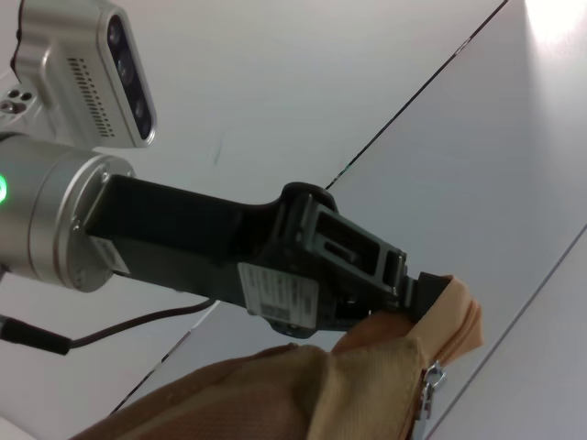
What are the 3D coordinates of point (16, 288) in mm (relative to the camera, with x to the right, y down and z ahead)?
(-302, 72, 600)

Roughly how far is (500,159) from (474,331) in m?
0.51

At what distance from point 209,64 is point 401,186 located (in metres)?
0.30

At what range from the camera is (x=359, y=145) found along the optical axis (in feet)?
2.44

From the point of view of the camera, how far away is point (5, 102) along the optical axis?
25.0cm

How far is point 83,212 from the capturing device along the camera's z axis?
218mm

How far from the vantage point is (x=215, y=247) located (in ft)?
0.69

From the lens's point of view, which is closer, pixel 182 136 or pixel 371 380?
pixel 371 380

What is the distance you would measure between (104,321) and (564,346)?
479mm

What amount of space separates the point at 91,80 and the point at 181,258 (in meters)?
0.11

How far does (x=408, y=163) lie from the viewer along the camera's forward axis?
0.71 meters

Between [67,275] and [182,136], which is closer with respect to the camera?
[67,275]

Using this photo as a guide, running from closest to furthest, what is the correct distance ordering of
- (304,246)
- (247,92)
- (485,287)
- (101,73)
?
(304,246), (101,73), (485,287), (247,92)

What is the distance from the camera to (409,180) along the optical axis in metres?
0.70

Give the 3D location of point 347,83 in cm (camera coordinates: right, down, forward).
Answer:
(6.5, -18.9, 76.5)

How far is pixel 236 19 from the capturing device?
755 millimetres

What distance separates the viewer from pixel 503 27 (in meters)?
0.80

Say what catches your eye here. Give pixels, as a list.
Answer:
- zipper (424, 412)
